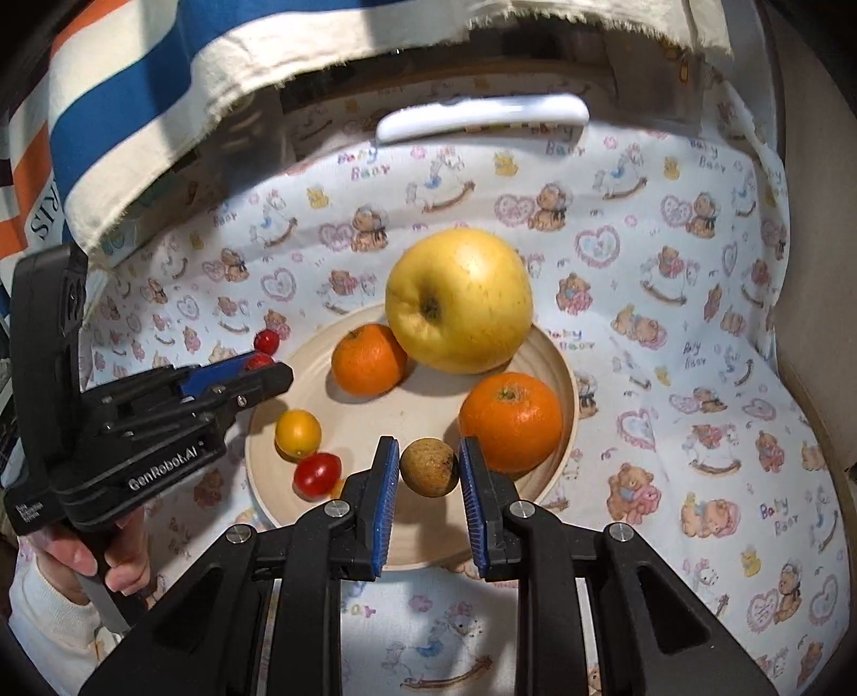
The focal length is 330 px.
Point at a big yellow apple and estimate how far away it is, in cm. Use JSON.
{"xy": [459, 295], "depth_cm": 15.4}
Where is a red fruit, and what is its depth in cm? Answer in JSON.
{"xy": [266, 341], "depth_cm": 27.2}
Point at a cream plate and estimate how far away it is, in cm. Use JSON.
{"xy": [429, 528], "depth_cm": 14.3}
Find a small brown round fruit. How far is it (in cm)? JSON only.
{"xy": [429, 462], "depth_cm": 11.3}
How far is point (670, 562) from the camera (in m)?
0.10
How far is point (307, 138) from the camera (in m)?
0.27
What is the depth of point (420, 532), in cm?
14.2
